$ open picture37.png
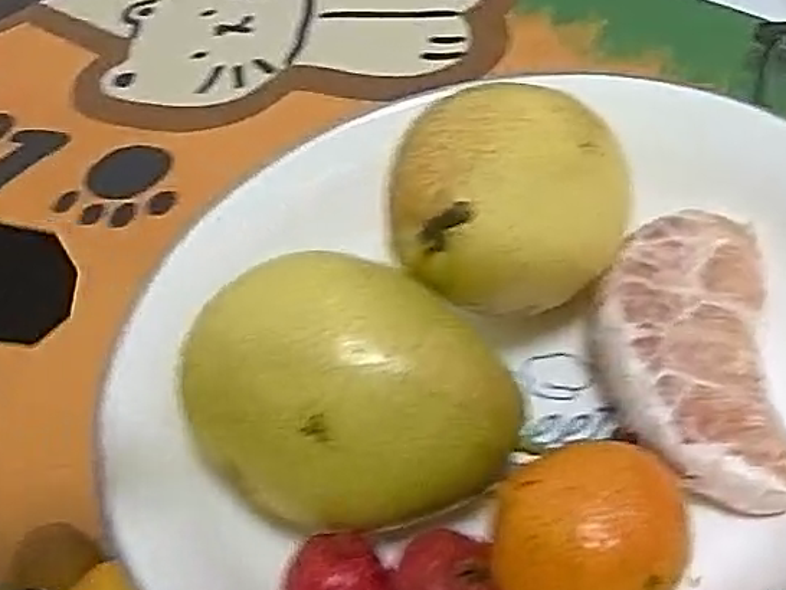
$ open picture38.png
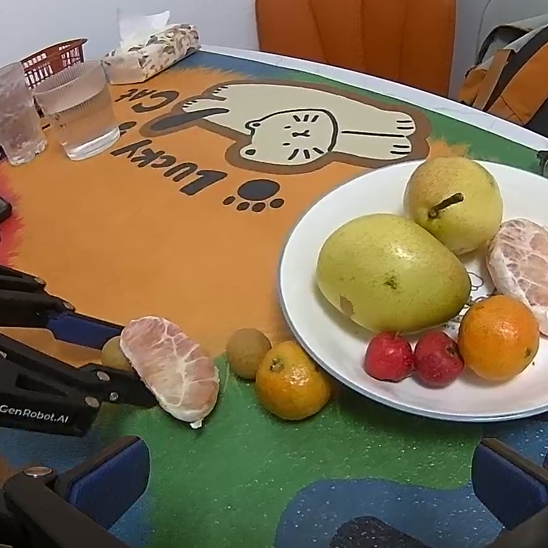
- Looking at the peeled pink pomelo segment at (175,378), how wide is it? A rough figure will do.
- 4 cm
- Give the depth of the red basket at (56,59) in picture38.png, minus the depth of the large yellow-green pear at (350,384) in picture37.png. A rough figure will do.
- 53 cm
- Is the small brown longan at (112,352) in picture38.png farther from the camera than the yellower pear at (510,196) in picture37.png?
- yep
